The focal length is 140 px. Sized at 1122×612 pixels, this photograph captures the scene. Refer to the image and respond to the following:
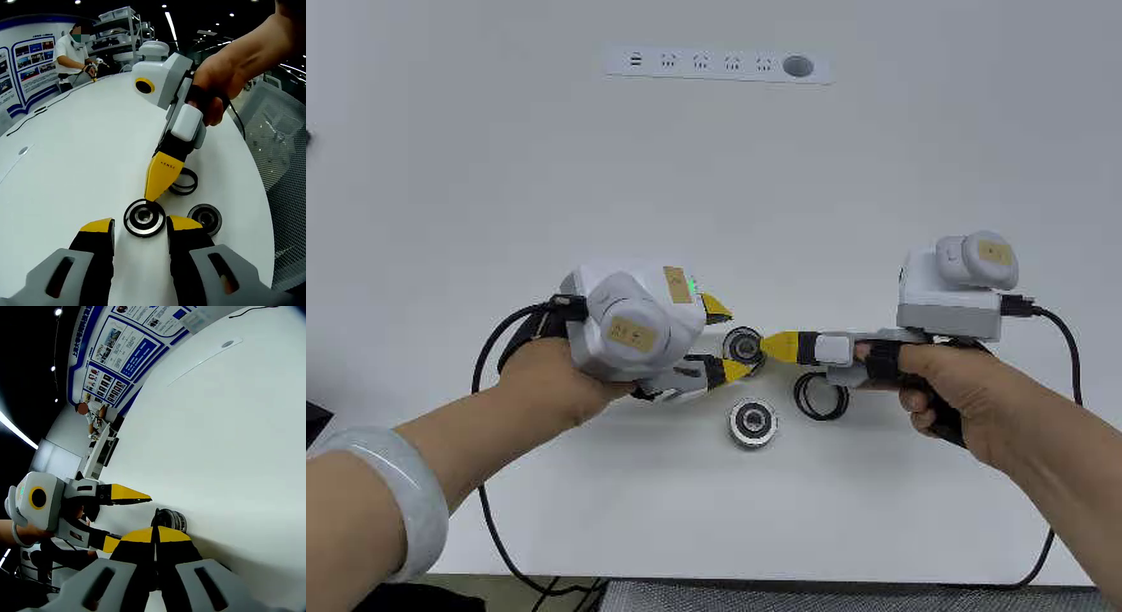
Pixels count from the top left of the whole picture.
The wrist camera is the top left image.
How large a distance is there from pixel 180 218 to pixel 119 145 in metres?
0.196

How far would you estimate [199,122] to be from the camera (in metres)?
0.121

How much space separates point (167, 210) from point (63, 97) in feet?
3.206

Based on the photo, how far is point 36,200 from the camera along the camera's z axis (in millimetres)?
156

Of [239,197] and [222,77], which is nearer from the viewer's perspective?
[222,77]

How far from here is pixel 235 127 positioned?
1.017 ft

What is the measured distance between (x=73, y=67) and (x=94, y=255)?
1.479 m

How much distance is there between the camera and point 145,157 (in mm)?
234

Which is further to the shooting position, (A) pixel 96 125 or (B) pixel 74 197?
(A) pixel 96 125

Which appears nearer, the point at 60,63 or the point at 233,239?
the point at 233,239

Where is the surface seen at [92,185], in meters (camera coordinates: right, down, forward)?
(-0.092, 0.049, 0.188)

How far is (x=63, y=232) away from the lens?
125mm

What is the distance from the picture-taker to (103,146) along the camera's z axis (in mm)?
263

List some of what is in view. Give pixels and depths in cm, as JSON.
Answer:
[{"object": "wheel", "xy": [143, 217], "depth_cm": 13.2}, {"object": "desk", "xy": [59, 178], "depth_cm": 19.8}]

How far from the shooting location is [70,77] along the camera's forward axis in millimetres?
1094

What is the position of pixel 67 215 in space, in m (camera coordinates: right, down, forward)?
(-0.116, 0.087, 0.145)

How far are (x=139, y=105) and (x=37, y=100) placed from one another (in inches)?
87.59

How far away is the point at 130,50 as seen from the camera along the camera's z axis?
2.312m
